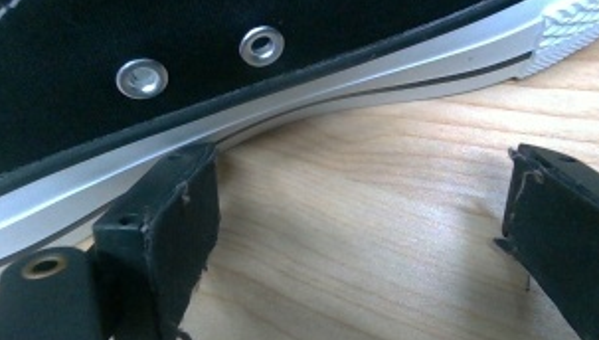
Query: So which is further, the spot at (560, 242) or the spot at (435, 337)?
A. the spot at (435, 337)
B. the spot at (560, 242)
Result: A.
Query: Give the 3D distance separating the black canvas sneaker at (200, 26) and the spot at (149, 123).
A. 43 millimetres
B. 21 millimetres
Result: B.
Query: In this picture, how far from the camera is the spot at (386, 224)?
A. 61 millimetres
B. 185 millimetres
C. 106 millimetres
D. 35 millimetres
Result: C.
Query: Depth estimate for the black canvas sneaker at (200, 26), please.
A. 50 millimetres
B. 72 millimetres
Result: B.
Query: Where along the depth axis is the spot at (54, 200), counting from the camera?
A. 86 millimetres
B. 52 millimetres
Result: A.
